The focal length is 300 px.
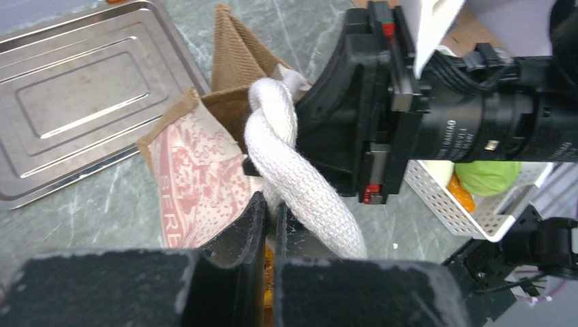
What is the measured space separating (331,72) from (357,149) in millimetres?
45

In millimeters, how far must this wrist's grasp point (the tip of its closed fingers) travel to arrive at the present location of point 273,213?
30

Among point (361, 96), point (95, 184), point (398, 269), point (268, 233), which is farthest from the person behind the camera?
point (95, 184)

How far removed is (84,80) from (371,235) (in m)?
0.539

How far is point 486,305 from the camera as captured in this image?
1.684 feet

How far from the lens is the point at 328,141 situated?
0.177 m

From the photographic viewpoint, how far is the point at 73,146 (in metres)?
0.442

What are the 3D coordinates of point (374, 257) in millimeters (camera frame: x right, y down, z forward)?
(146, 157, 497)

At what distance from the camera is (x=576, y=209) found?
0.612 m

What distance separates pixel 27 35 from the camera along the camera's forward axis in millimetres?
464

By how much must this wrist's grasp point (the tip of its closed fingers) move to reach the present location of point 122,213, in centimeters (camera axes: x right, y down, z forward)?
(-24.1, 5.5, 28.6)

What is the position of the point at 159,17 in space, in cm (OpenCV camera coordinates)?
(-22.7, -26.2, 51.6)

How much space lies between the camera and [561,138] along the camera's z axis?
0.460 ft

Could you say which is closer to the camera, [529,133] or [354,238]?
[354,238]

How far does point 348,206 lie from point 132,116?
0.387m

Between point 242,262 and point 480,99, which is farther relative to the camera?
point 480,99

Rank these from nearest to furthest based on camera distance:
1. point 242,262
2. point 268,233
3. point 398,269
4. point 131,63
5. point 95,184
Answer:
point 398,269, point 242,262, point 268,233, point 95,184, point 131,63

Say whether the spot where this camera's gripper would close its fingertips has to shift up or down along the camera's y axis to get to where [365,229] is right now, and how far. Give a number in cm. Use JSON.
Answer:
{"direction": "down", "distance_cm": 9.2}

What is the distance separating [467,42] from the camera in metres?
0.637

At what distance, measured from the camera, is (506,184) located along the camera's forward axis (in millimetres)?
459

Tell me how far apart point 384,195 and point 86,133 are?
1.526 ft

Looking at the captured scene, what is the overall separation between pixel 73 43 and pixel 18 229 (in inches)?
11.80

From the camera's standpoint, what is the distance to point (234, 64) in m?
0.258

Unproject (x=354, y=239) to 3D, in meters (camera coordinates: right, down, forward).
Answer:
(0.023, 0.026, 0.103)

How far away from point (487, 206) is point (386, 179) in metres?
0.489

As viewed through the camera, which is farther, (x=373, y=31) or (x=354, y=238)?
(x=373, y=31)

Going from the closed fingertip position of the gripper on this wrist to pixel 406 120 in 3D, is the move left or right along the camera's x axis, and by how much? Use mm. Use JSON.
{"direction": "right", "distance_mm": 59}
